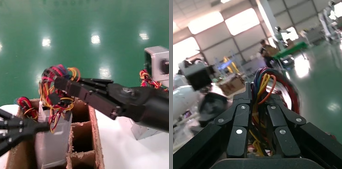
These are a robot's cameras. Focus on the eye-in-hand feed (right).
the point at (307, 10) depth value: 5.887 metres
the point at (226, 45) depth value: 5.747 metres
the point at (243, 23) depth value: 5.756 metres
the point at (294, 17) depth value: 5.857 metres
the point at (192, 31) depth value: 5.546 metres
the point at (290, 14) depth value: 5.829 metres
